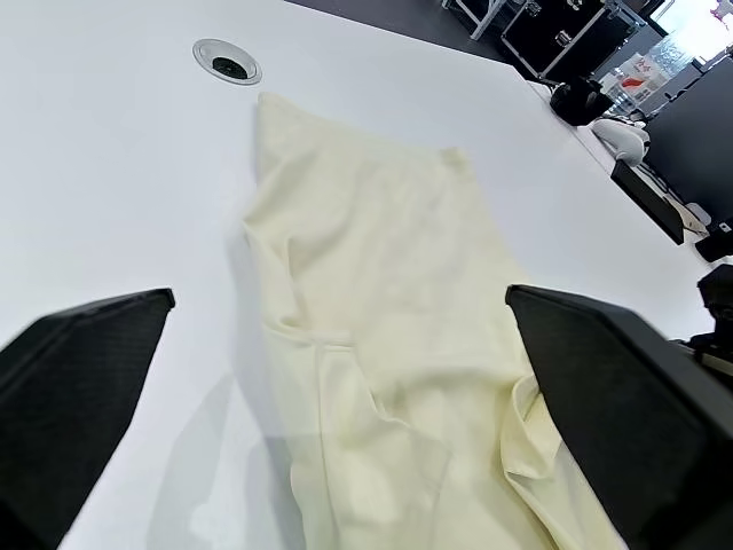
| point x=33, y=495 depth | 6 centimeters |
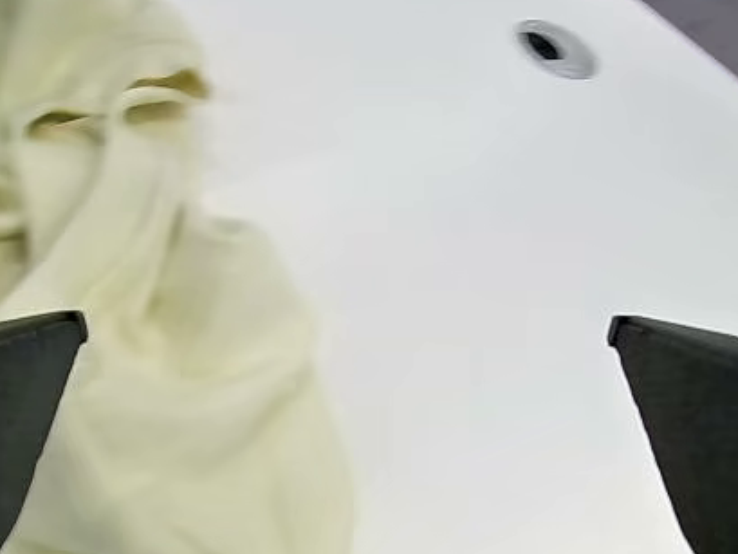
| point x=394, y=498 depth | 18 centimeters |
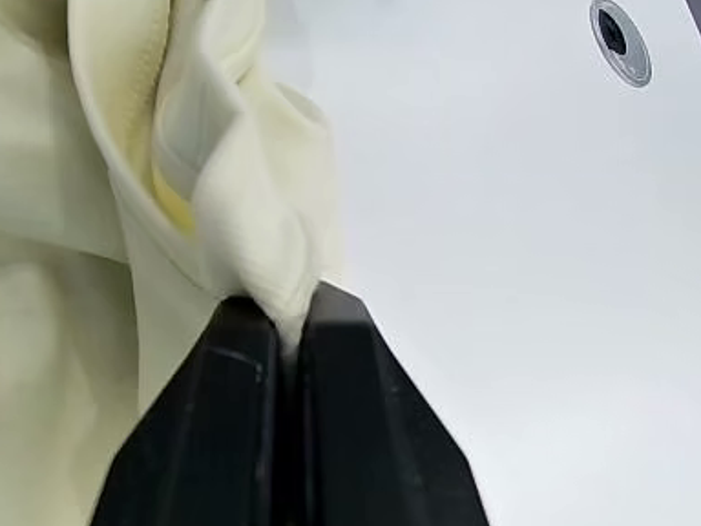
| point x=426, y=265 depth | 20 centimeters |
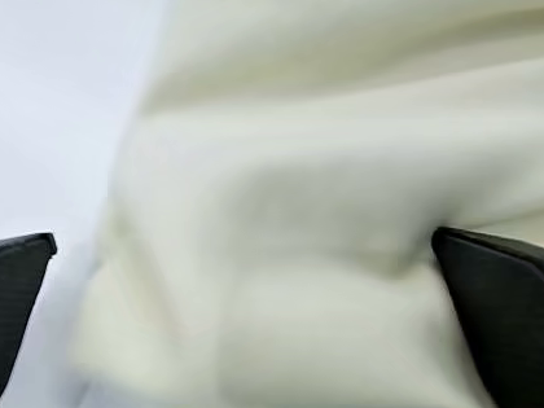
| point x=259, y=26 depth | 11 centimeters |
